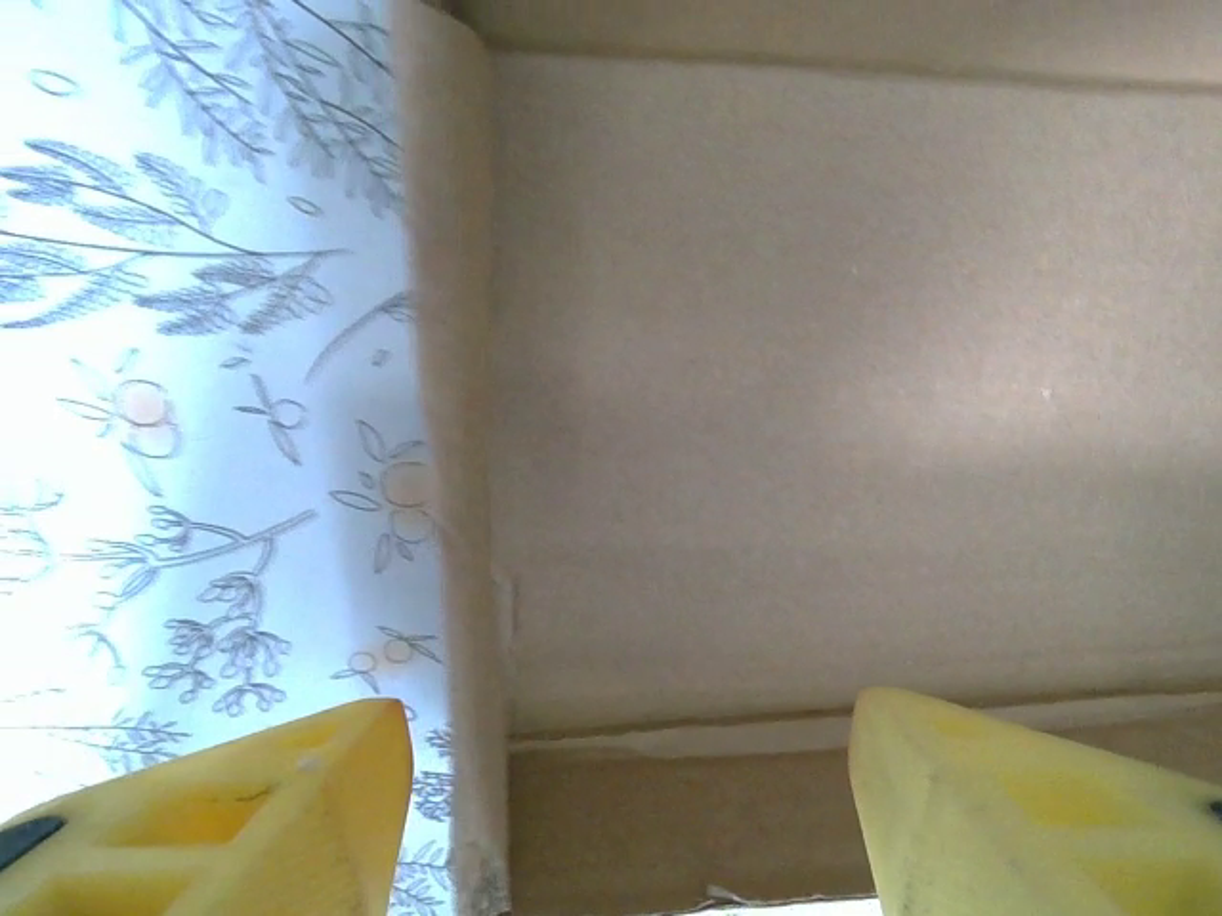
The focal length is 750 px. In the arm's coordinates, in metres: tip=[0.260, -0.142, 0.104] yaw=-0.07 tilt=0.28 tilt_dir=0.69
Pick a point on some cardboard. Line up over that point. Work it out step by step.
Cardboard: pixel (841, 382)
Where the gripper would land: (553, 509)
Gap right in the picture: about 0.071 m
Gap up in the picture: about 0.027 m
Picture right, in the arm's axes = (cos(yaw), sin(yaw)) = (cos(-0.07), sin(-0.07)) = (0.998, -0.070)
Picture up, in the arm's axes = (-sin(yaw), cos(yaw)) = (0.070, 0.998)
Move = gap right * picture right + gap up * picture up = 0.071 * (0.998, -0.070) + 0.027 * (0.070, 0.998) = (0.073, 0.022) m
Target = tip + move = (0.260, -0.142) + (0.073, 0.022) = (0.333, -0.120) m
Length of the move = sqrt(0.073^2 + 0.022^2) = 0.076 m
Lined up before the move (within 0.02 m)? 0.076 >= 0.02, so no
